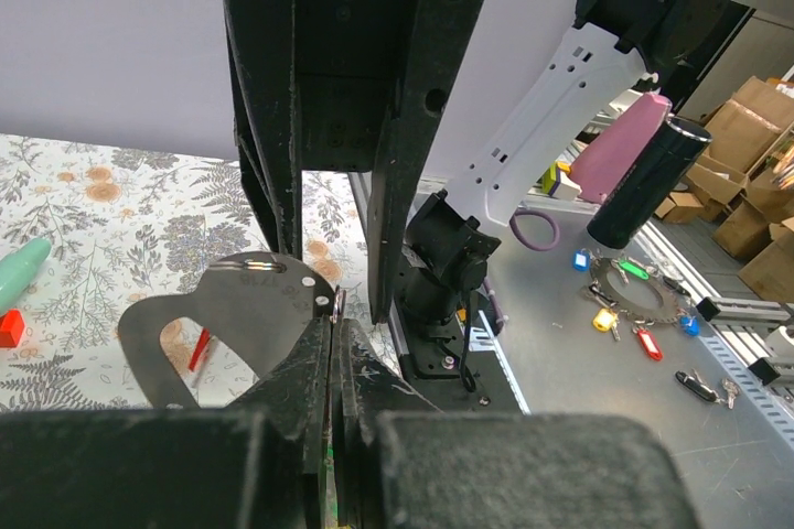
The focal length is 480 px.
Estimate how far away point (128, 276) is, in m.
0.517
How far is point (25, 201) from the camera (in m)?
0.562
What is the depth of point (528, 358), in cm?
56.3
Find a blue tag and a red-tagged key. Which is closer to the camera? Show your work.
Blue tag: pixel (580, 259), depth: about 73.7 cm
Red-tagged key: pixel (645, 336), depth: about 63.3 cm
Compare the depths: 63.3 < 73.7
Closer: red-tagged key
